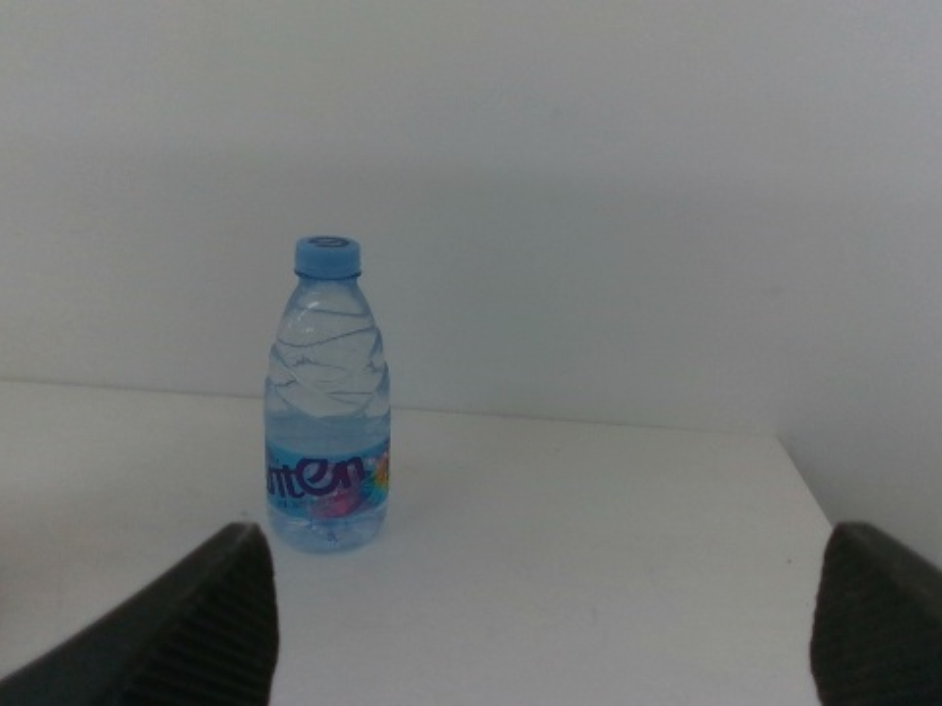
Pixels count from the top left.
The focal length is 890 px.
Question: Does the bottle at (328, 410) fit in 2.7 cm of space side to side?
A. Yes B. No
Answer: B

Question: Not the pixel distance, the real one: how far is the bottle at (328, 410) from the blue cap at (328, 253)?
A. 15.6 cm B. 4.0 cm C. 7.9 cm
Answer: C

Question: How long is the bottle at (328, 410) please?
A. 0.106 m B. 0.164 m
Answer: B

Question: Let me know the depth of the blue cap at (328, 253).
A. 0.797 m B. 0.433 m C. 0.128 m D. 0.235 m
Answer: B

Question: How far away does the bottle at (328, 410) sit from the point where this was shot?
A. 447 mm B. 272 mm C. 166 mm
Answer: A

